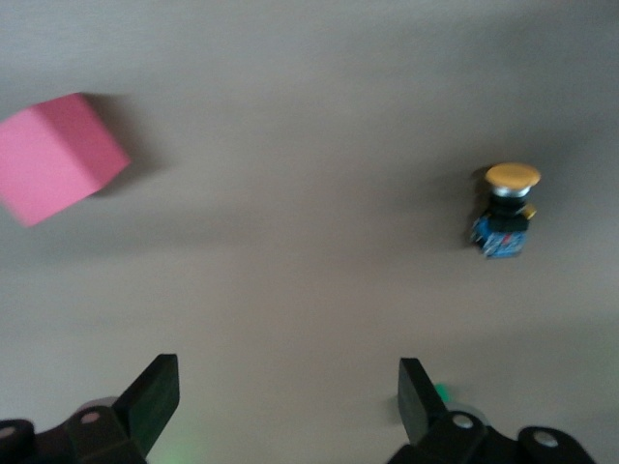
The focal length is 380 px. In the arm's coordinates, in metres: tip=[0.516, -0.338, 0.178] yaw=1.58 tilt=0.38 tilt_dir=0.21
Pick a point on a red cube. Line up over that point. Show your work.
Red cube: pixel (59, 155)
Going straight down, the gripper lands at: (283, 216)
Gap right in the image ≈ -0.135 m
Gap up in the image ≈ 0.074 m
Image right, in the arm's axes = (cos(yaw), sin(yaw)) = (cos(1.58), sin(1.58)) = (-0.009, 1.000)
Image up, in the arm's axes = (-sin(yaw), cos(yaw)) = (-1.000, -0.009)
Move = gap right × image right + gap up × image up = -0.135 × (-0.009, 1.000) + 0.074 × (-1.000, -0.009) = (-0.073, -0.136) m
Target = tip + move = (0.516, -0.338) + (-0.073, -0.136) = (0.443, -0.474) m
Length of the move = √((-0.073)² + (-0.136)²) = 0.154 m
Lined up to begin with (within 0.02 m)? 0.154 ≥ 0.02, so no
